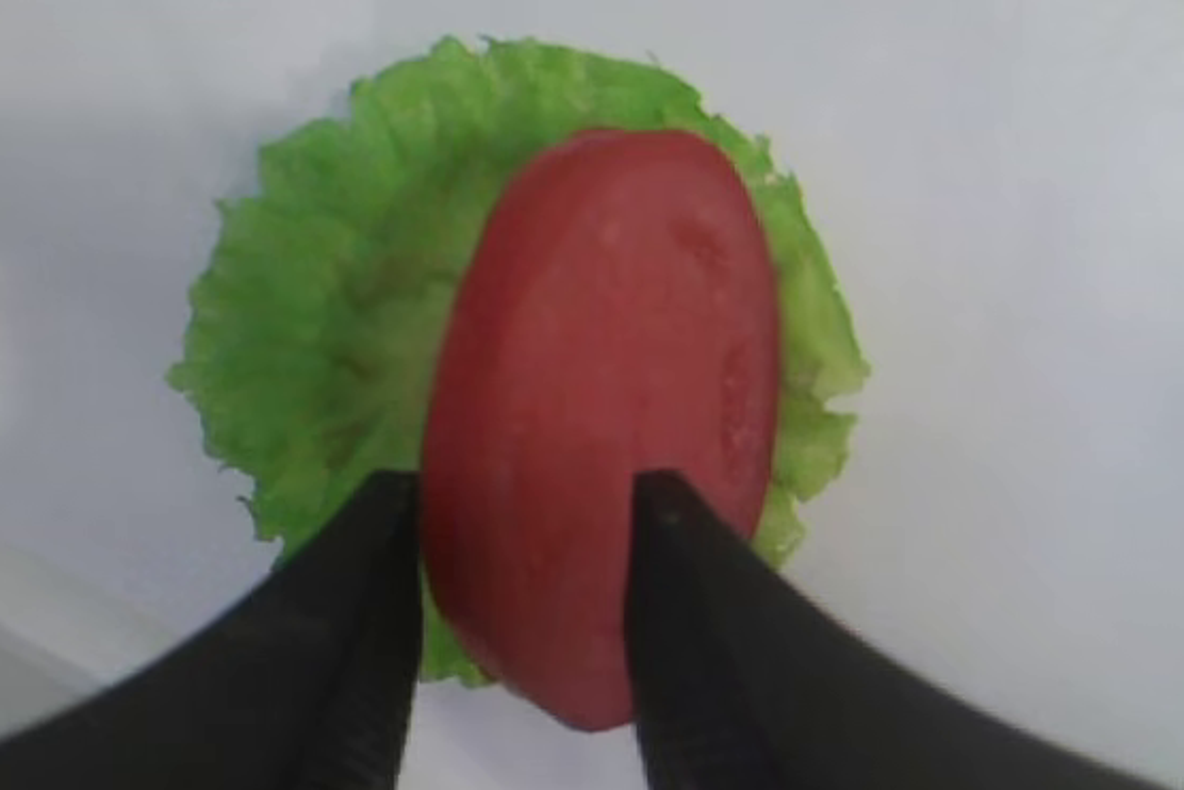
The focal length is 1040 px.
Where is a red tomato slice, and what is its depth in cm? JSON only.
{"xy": [607, 409], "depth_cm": 11.7}
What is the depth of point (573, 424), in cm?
11.3
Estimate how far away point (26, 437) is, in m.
0.23
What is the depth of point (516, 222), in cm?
11.4
